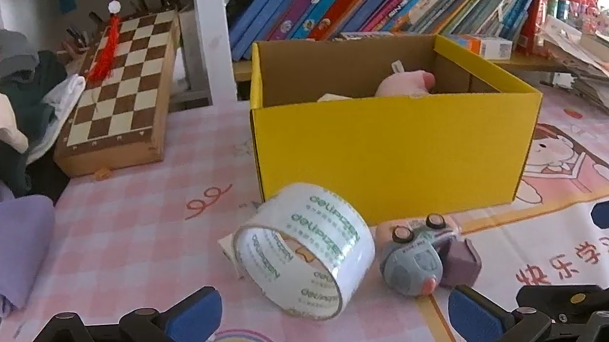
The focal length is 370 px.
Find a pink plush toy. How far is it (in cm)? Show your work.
Pixel: (403, 81)
Endpoints: (380, 83), (435, 83)
Span in the image = 435 - 380 = 55 px
Real span: about 6.3 cm
Distance = focal length * real span / span in the image = 370 * 6.3 / 55 = 42.4 cm
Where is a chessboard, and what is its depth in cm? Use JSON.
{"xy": [120, 94], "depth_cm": 39.4}
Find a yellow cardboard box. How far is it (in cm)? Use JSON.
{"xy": [391, 147], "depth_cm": 26.4}
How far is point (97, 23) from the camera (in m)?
0.530
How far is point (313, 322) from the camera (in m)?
0.236
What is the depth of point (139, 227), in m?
0.311
